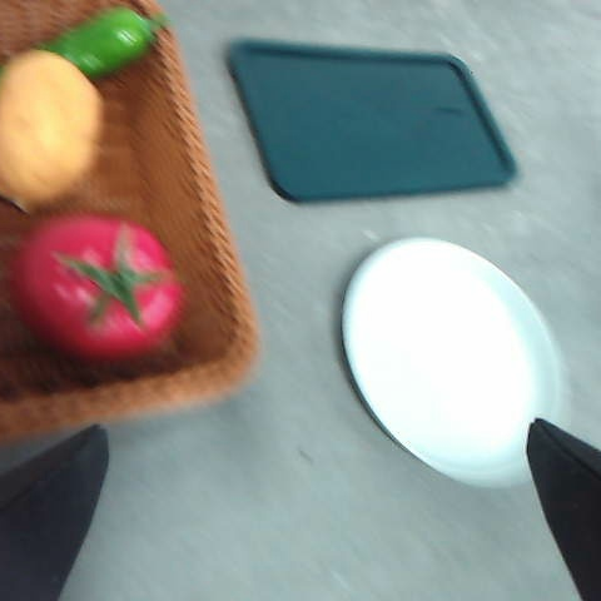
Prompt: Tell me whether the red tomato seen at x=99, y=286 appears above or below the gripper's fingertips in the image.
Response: Above

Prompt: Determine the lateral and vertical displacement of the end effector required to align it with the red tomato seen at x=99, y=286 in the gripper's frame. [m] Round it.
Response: Left by 0.11 metres / down by 0.02 metres

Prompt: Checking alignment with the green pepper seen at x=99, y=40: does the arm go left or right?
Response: Left

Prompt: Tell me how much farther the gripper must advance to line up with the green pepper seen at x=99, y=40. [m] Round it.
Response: 0.30 metres

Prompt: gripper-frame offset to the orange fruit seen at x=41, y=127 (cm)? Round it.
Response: Left by 15 centimetres / up by 5 centimetres / forward by 22 centimetres

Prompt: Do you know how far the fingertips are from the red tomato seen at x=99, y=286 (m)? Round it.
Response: 0.20 metres

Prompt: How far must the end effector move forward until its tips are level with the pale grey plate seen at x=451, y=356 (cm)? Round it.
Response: 29 centimetres

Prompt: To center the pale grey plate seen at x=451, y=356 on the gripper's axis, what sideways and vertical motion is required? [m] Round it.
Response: Right by 0.10 metres / down by 0.12 metres

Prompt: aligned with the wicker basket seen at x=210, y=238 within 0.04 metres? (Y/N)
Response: N

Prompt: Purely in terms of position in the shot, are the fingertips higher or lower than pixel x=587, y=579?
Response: Higher

